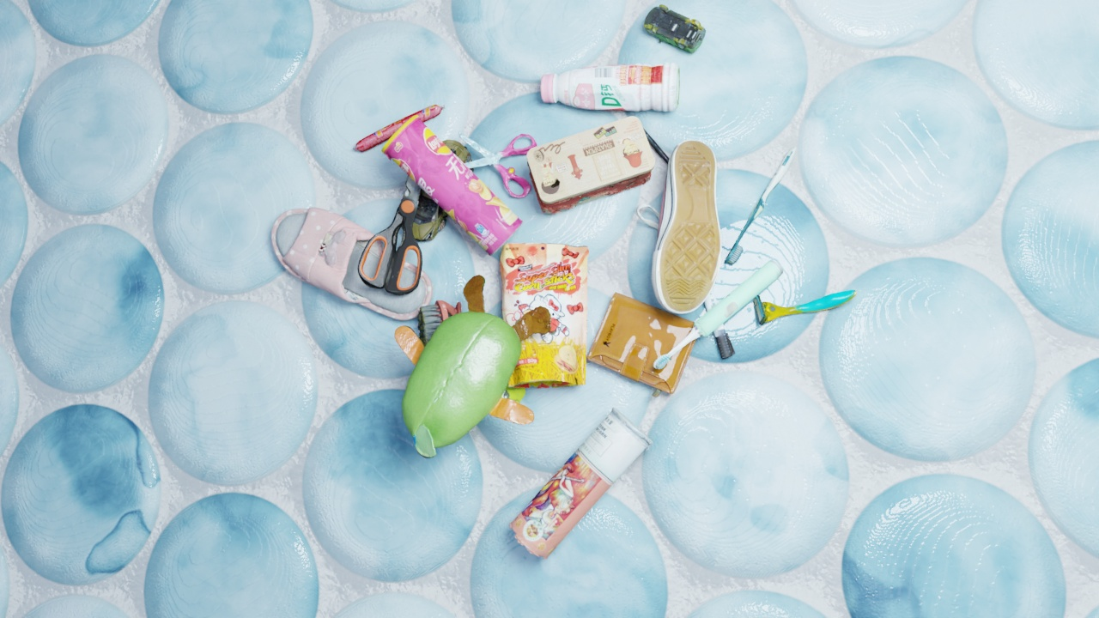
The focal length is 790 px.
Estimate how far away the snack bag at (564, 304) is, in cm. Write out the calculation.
Opposite edges: (543, 243), (543, 386)
Real size across the line of sight ≈ 20.1 cm
Size in the image = 386 − 243 = 143 px
Depth = focal length × real size ÷ size in the image = 790 × 20.1 ÷ 143 = 111.0 cm
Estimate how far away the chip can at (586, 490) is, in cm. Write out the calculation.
Opposite edges: (633, 424), (523, 547)
Real size across the line of sight ≈ 22.1 cm
Size in the image = √((633 − 523)² + (547 − 424)²) = 165 px
Depth = focal length × real size ÷ size in the image = 790 × 22.1 ÷ 165 = 105.8 cm
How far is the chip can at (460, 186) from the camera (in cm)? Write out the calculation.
Opposite edges: (396, 130), (507, 239)
Real size across the line of sight ≈ 21.9 cm
Size in the image = √((507 − 396)² + (239 − 130)²) = 156 px
Depth = focal length × real size ÷ size in the image = 790 × 21.9 ÷ 156 = 110.9 cm
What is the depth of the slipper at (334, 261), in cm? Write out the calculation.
Opposite edges: (274, 224), (430, 302)
Real size across the line of sight ≈ 25.7 cm
Size in the image = √((430 − 274)² + (302 − 224)²) = 174 px
Depth = focal length × real size ÷ size in the image = 790 × 25.7 ÷ 174 = 116.7 cm
